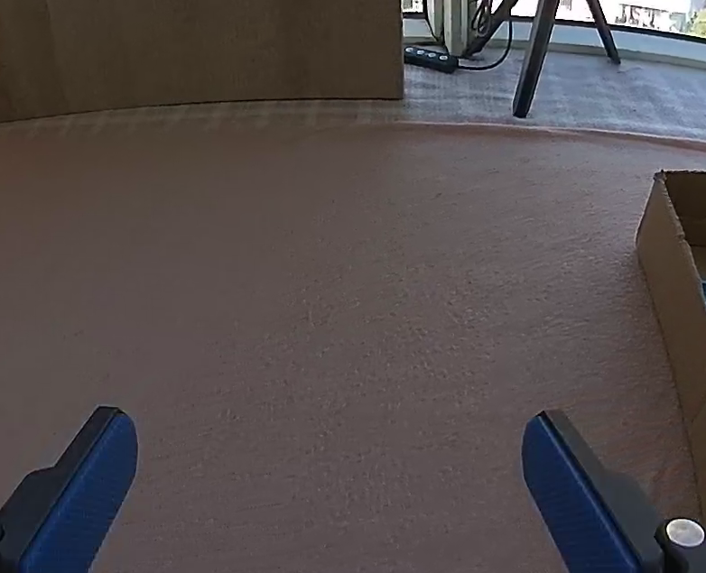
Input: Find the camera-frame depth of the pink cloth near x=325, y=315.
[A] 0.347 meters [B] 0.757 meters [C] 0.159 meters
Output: [A] 0.347 meters
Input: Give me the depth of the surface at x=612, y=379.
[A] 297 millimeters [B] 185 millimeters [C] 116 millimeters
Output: [A] 297 millimeters
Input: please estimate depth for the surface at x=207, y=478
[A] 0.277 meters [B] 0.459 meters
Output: [A] 0.277 meters
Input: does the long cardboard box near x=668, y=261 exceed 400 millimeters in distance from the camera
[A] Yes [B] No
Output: [B] No
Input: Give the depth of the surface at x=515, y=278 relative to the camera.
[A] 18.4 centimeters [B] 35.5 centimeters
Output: [B] 35.5 centimeters
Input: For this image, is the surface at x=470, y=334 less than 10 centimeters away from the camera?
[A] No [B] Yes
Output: [A] No
